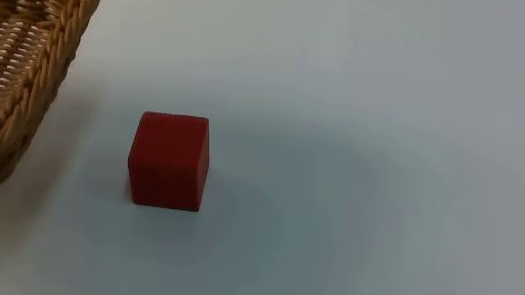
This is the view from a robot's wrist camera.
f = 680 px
Operator: Tell me if the whole red cube at (170,160) would slide into a 80 mm opening without touching the sides.
Robot: yes
Operator: The whole red cube at (170,160) — depth? Use mm. No need to be exact.
Robot: 460
